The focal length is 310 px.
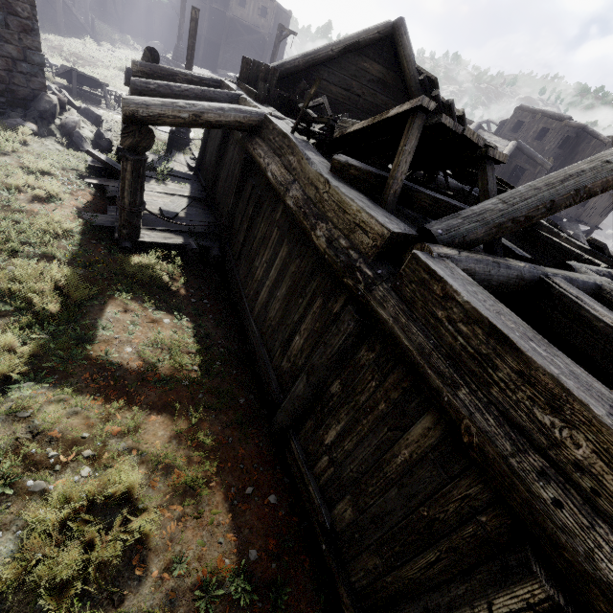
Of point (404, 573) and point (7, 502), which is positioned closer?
point (404, 573)

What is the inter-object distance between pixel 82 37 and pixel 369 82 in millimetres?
29064

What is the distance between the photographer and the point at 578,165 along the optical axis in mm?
3340

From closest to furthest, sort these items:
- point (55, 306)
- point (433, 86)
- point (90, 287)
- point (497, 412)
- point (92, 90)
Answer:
point (497, 412), point (55, 306), point (90, 287), point (433, 86), point (92, 90)

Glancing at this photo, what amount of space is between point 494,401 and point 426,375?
0.51 m

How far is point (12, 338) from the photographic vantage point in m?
3.93

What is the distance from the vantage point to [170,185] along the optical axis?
30.7ft

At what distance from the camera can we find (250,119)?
5.85 meters

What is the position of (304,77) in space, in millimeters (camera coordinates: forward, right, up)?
(9828, -77, 7356)

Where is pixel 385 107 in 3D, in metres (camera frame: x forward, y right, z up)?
(11.40, 2.94, 7.39)

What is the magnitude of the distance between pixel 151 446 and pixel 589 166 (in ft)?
19.4

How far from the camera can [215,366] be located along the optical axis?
16.6ft

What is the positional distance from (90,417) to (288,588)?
2.94 m

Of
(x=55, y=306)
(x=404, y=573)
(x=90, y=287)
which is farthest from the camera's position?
(x=90, y=287)

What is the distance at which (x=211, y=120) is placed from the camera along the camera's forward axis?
5605 mm

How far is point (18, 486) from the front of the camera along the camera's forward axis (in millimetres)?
2975

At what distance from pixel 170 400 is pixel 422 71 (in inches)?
461

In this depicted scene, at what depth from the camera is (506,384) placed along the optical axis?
2.02 m

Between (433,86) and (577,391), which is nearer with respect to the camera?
(577,391)

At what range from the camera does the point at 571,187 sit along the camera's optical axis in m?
3.24

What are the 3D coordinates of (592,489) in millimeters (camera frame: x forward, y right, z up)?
(1643, 1532, -983)

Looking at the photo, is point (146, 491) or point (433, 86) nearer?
point (146, 491)

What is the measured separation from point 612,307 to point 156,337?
7315mm
